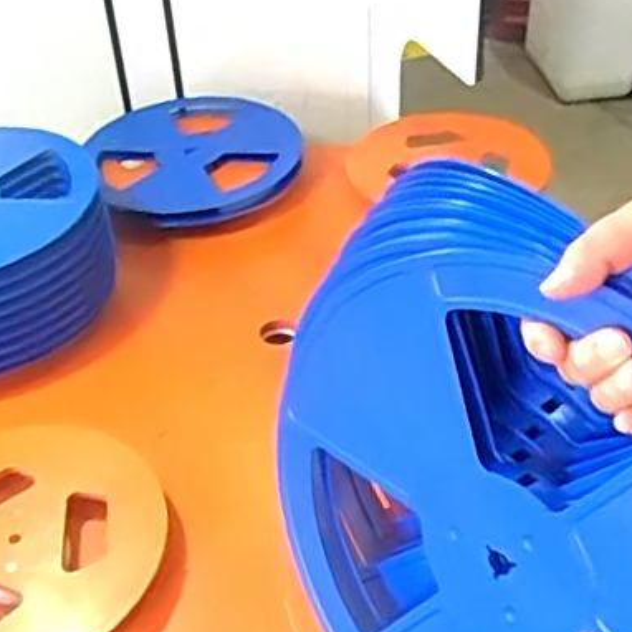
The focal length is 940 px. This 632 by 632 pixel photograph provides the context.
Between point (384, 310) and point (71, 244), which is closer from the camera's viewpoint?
point (384, 310)

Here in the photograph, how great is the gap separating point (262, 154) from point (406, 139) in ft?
0.681

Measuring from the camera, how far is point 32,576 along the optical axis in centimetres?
82.5

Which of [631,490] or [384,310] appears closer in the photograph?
[631,490]

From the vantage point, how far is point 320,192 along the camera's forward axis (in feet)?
4.255

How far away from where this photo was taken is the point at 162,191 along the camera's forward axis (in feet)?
4.083

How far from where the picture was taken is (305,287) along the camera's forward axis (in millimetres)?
1288

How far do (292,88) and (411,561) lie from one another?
3.768ft

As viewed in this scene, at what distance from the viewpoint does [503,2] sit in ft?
8.642

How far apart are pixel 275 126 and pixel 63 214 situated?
1.488ft

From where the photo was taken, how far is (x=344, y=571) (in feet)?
1.962

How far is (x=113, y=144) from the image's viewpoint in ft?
4.393

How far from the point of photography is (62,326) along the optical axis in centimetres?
106.5

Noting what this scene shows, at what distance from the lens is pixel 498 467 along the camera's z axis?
493 millimetres

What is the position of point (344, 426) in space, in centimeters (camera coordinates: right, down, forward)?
(1.6, 6.4, 55.2)

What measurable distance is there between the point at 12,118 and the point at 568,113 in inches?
58.58

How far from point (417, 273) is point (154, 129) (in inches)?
37.74

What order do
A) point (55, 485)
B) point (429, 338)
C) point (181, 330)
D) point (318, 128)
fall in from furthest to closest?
point (318, 128) > point (181, 330) > point (55, 485) > point (429, 338)

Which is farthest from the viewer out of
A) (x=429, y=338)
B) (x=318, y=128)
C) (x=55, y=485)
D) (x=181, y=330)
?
(x=318, y=128)

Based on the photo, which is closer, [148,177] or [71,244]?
[71,244]

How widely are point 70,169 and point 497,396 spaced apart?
75.0cm

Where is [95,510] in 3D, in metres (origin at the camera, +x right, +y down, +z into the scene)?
(-0.210, 0.184, 0.892)

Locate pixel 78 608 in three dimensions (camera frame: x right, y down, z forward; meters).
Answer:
(-0.202, 0.248, 0.803)
